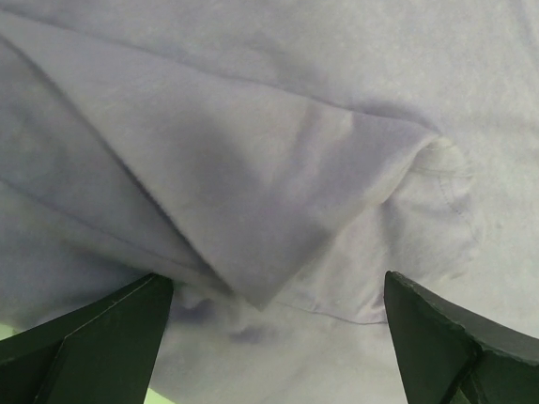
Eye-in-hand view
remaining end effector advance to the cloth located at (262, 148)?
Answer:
41 millimeters.
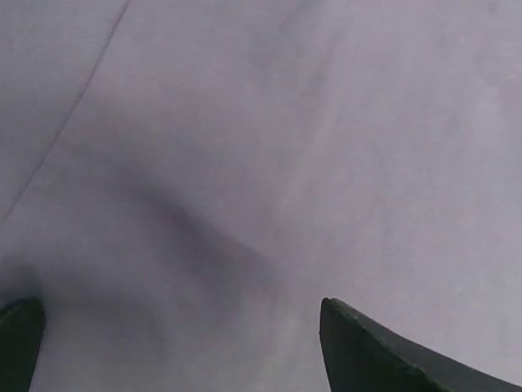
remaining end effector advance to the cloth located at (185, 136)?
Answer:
44 millimeters.
